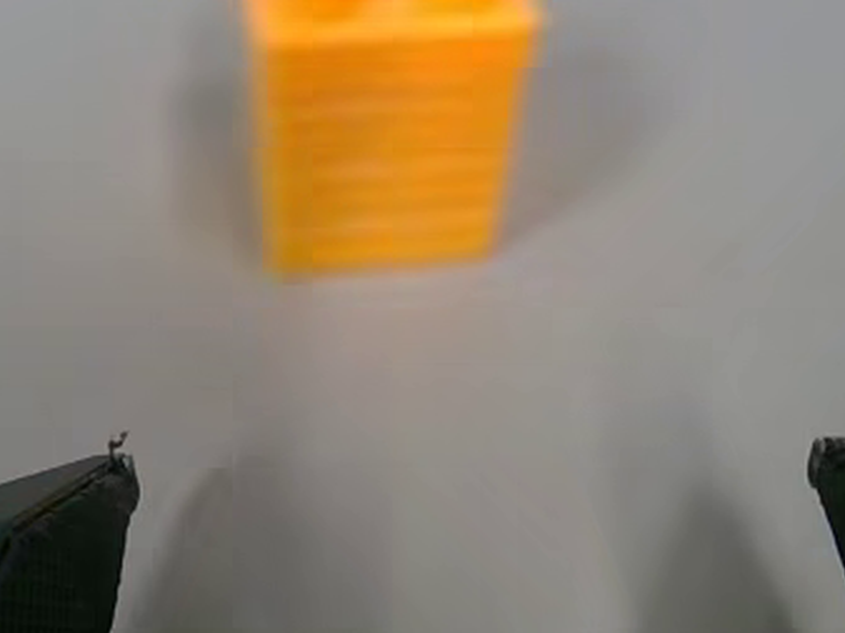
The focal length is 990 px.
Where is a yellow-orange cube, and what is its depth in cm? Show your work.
Location: (388, 8)
Endpoints: (253, 70), (534, 39)
Size in pixels = sqrt((534 - 253)**2 + (70 - 39)**2) = 283 px
True size ~ 3.3 cm
Distance from the camera = focal length * true size / size in pixels = 990 * 3.3 / 283 = 11.5 cm
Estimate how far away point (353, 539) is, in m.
0.120
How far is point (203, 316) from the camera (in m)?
0.138
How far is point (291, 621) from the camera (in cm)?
11.2
